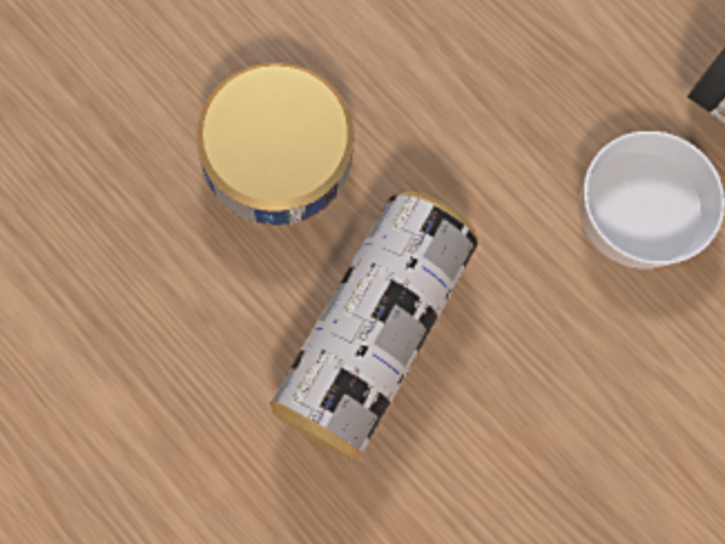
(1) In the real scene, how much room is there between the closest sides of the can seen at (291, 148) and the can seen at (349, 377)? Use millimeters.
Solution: about 27 millimetres
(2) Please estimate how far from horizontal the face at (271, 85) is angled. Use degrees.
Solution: about 0°
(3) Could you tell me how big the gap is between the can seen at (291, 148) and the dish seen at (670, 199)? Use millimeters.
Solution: about 126 millimetres
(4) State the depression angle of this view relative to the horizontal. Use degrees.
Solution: about 76°
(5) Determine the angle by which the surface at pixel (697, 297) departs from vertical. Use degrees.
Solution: about 90°
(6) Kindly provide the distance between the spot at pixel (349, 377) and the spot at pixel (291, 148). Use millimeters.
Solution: about 129 millimetres
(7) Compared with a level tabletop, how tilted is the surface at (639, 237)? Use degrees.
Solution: about 0°
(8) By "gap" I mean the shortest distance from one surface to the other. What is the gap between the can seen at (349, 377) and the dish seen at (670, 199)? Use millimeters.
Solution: about 63 millimetres
